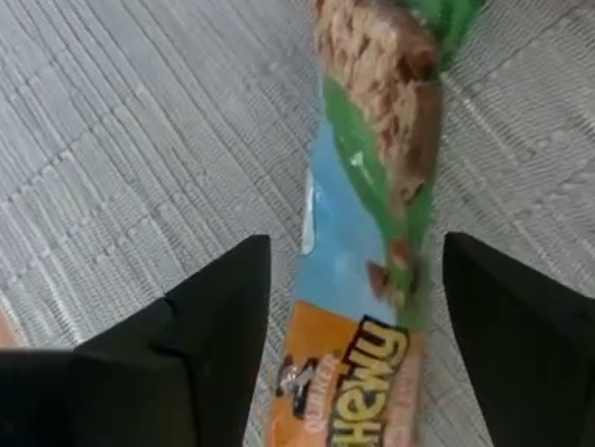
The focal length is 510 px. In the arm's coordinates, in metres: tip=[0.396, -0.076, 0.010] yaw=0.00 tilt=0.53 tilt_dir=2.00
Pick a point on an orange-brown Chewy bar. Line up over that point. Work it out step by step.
Orange-brown Chewy bar: at (372, 182)
Where the gripper would land: (361, 258)
Offset right in the image ≈ 0.004 m
Offset up in the image ≈ 0.015 m
Image right, in the arm's axes = (cos(yaw), sin(yaw)) = (cos(0.00), sin(0.00)) = (1.000, 0.000)
Image up, in the arm's axes = (-sin(yaw), cos(yaw)) = (0.000, 1.000)
Move = offset right · image right + offset up · image up = 0.004 · (1.000, 0.000) + 0.015 · (0.000, 1.000) = (0.004, 0.015) m
Goal = tip + move = (0.396, -0.076) + (0.004, 0.015) = (0.400, -0.061) m
Length of the move = √(0.004² + 0.015²) = 0.016 m
Lined up to begin with (within 0.02 m)? 0.016 < 0.02, so yes
